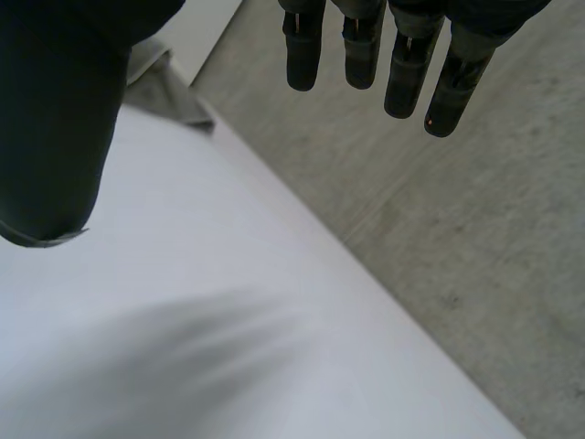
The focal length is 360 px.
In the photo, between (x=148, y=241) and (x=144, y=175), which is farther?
(x=144, y=175)

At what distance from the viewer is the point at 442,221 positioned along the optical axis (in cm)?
61.8

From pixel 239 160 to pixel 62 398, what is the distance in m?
0.550

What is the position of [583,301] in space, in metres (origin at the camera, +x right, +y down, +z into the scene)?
(0.427, 0.123, 0.518)

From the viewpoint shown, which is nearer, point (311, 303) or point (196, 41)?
point (311, 303)

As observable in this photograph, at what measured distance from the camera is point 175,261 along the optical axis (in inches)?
12.76

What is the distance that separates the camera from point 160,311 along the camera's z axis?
0.876 ft

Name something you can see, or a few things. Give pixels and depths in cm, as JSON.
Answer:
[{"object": "grey-green cloth", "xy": [168, 91], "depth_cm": 61.7}]

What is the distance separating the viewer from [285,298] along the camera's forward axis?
0.398 metres

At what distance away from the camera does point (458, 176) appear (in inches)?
23.95

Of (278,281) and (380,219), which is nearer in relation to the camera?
(278,281)

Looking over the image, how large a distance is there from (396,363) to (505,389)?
250mm

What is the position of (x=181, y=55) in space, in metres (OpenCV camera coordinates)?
(-0.253, -0.378, 0.840)

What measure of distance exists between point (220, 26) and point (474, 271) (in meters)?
0.767

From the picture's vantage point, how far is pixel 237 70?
33.98 inches

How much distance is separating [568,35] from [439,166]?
0.855 ft

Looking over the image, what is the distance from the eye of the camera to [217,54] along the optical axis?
0.897 meters

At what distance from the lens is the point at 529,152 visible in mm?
558
